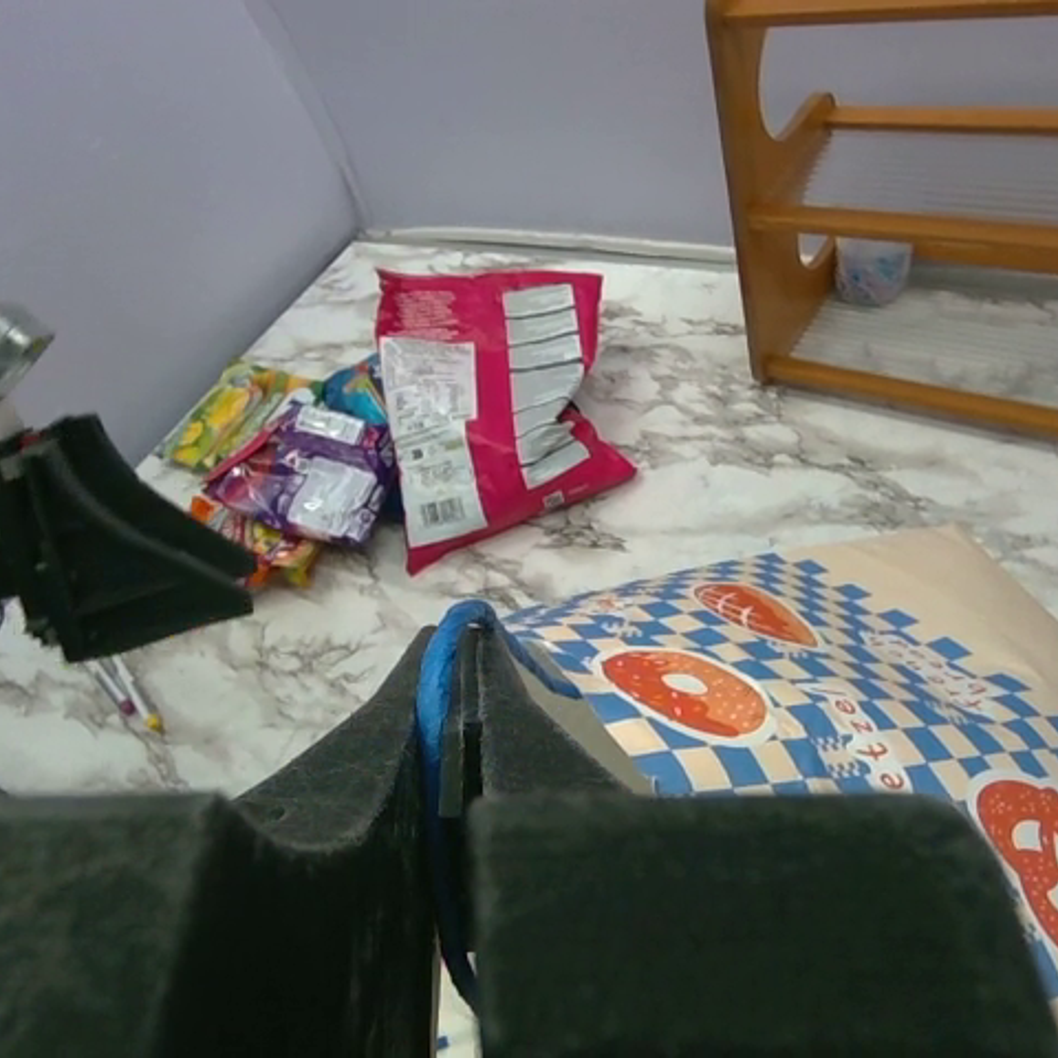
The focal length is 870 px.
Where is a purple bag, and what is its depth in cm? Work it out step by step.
Position in the image: (318, 483)
Opposite edges: (285, 529), (325, 407)
Size in the image = √((325 − 285)² + (529 − 407)²) = 128 px
True size ≈ 10.7 cm
Depth = focal length × true size ÷ size in the image = 870 × 10.7 ÷ 128 = 72.7 cm
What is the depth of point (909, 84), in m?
0.64
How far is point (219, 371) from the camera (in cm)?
99.4
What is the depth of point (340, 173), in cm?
105.5
